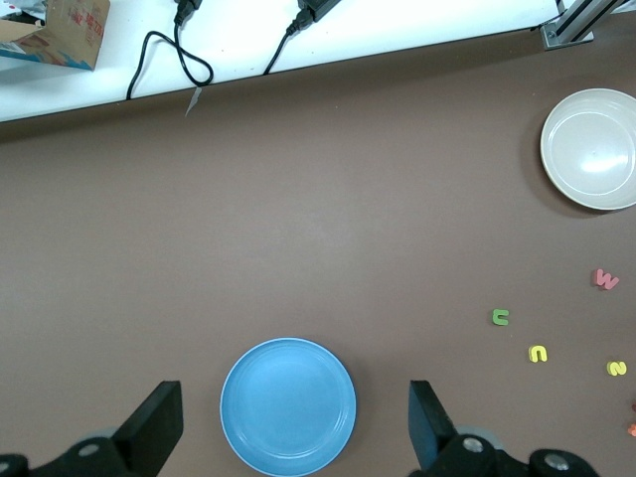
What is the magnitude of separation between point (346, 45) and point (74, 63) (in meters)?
0.420

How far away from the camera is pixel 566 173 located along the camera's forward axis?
2.020 feet

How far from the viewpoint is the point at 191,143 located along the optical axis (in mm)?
623

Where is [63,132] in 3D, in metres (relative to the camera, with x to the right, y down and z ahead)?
(-0.422, -0.180, 0.624)

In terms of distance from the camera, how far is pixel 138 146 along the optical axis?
622 mm

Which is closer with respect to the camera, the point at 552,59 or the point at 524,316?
the point at 524,316

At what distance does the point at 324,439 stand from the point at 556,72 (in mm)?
697

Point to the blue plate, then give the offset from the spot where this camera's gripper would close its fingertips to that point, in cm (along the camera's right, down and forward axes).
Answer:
[287,405], offset (-4.0, 18.1, 40.9)

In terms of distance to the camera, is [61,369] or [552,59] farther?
[552,59]

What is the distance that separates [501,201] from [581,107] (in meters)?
0.207

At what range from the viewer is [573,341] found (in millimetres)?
589

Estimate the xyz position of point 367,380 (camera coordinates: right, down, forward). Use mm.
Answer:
(70, 208, 583)

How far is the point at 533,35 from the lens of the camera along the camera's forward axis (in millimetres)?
644

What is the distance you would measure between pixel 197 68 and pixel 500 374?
67.1 centimetres

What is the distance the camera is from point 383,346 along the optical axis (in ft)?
1.931

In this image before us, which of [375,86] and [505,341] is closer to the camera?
[505,341]

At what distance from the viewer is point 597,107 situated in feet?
2.047

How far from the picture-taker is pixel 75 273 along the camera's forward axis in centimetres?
60.0
